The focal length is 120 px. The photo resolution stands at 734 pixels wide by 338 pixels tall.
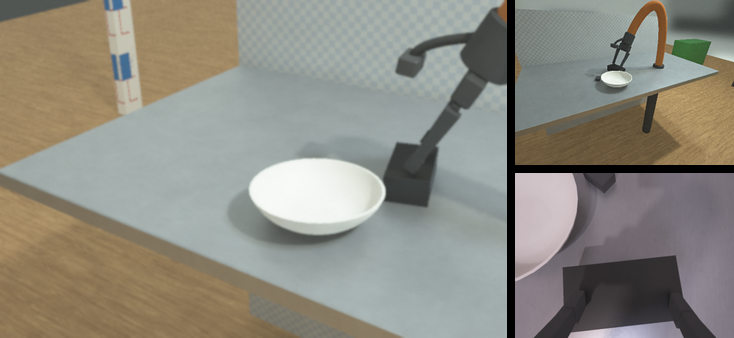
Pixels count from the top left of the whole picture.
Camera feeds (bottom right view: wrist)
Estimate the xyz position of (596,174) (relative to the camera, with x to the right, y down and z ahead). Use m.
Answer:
(-0.039, -0.112, 0.173)

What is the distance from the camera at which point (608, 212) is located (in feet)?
0.593

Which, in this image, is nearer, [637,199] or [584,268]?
[584,268]

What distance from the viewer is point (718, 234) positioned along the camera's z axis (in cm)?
17.4

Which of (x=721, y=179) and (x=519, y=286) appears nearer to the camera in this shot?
(x=519, y=286)

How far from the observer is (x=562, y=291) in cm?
16.3

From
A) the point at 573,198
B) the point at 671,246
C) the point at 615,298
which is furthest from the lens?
the point at 671,246

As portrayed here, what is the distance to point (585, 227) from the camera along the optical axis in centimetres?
17.8

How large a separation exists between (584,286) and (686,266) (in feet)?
0.434

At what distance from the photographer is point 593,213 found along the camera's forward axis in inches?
7.12

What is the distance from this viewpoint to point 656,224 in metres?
0.177

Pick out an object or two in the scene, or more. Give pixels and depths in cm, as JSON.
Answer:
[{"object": "block", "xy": [601, 180], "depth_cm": 17.1}, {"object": "box", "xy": [623, 292], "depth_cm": 12.4}]

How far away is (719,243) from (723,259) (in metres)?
0.023

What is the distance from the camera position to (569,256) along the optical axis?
171 millimetres

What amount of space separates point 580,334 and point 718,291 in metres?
0.185

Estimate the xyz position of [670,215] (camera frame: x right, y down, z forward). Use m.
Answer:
(0.066, -0.057, 0.179)

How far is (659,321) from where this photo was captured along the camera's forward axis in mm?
119

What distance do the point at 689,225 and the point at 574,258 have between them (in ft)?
0.552
